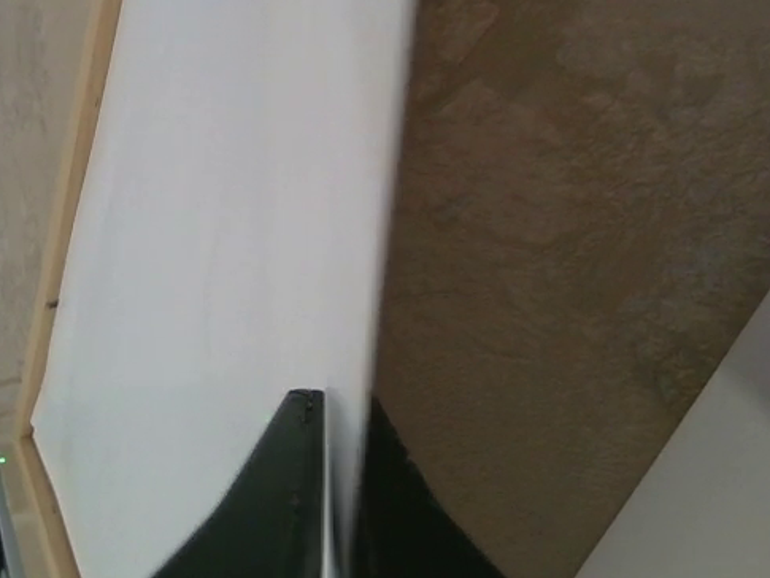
distance from fingertips to the sheet near [232, 178]: 0.130 m
